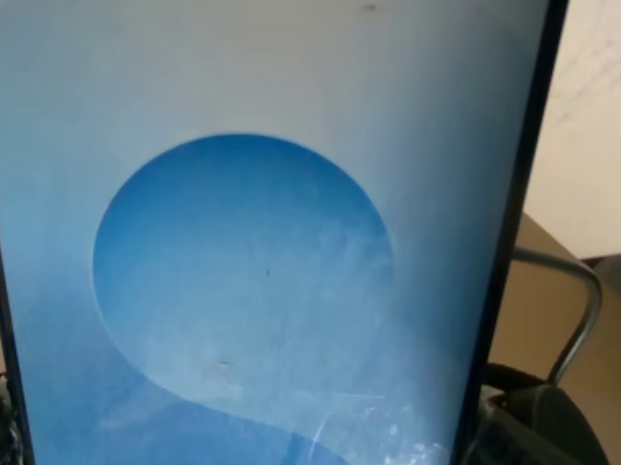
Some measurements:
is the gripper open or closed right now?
looks open, but hard to tell
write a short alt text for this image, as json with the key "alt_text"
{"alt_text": "close-up of a scuffed screen-like panel with a dark edge, showing a blue gradient and a rounded shape"}
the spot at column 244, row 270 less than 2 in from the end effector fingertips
yes
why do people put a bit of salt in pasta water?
it seasons the pasta while it cooks so it tastes less bland.
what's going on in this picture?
it's a close-up of a flat blue panel with thin black edges and a big rounded blue shape on it, with a bent grey cable or rod and some dark parts off to the right.
